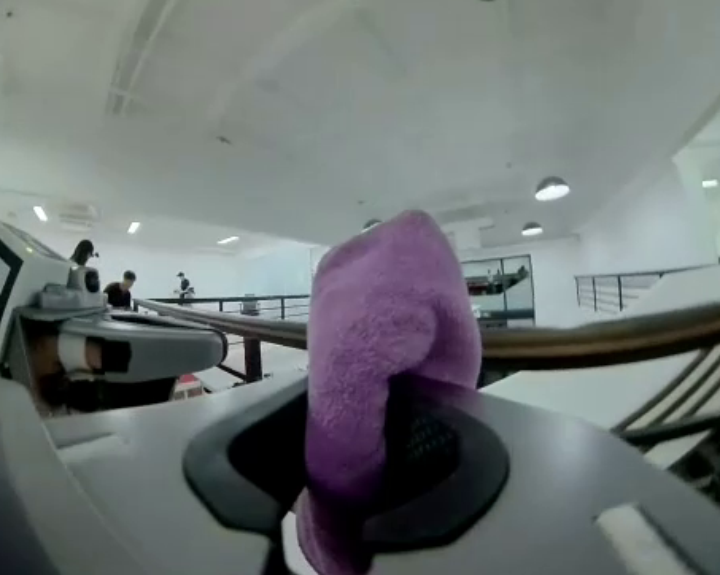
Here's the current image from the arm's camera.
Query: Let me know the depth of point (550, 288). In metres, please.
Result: 5.959
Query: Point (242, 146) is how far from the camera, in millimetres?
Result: 3214
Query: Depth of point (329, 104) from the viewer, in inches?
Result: 102.4
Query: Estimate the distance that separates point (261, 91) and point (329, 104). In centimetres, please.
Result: 91.5
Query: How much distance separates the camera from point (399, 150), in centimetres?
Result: 373.0
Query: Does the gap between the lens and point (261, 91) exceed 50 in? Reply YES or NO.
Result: YES
